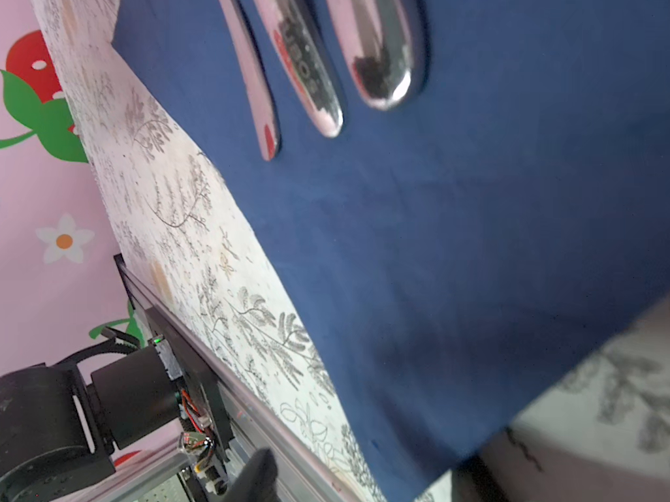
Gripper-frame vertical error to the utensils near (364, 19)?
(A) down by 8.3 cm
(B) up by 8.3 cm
(B)
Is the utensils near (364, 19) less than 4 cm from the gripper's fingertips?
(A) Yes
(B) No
(B)
